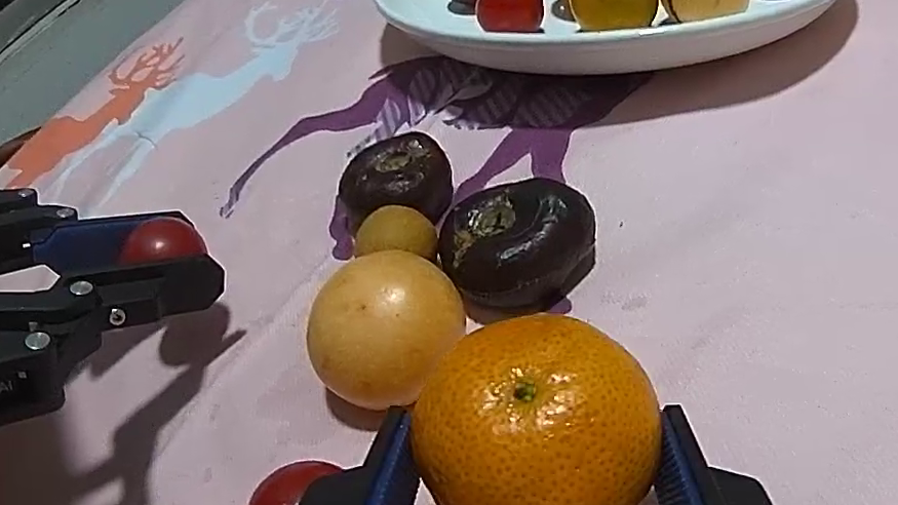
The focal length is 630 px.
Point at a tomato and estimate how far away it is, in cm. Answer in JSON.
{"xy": [508, 5], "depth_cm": 26.6}
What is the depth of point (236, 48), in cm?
37.9
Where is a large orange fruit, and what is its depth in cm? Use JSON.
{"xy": [536, 422], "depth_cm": 10.2}
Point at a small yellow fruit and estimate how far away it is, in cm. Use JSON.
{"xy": [393, 227], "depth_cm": 19.0}
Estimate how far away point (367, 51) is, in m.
0.330
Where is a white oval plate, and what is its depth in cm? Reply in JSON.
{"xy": [673, 42], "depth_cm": 21.6}
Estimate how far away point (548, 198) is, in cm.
18.7
